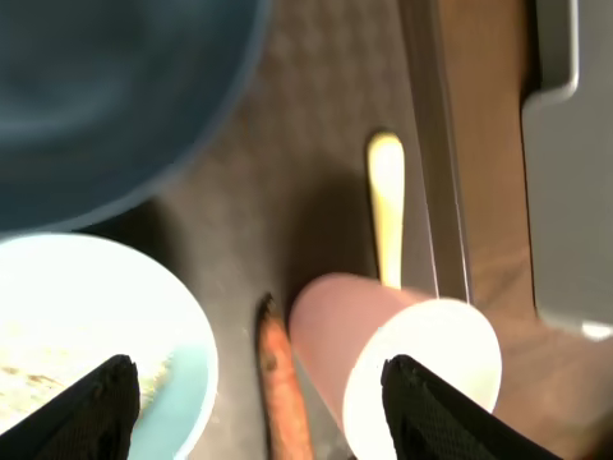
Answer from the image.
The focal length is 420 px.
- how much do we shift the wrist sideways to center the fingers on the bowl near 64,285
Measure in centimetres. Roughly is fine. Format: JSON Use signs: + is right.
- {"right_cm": -9}
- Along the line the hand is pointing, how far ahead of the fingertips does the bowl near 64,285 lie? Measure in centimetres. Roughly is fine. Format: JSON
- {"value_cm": 8}
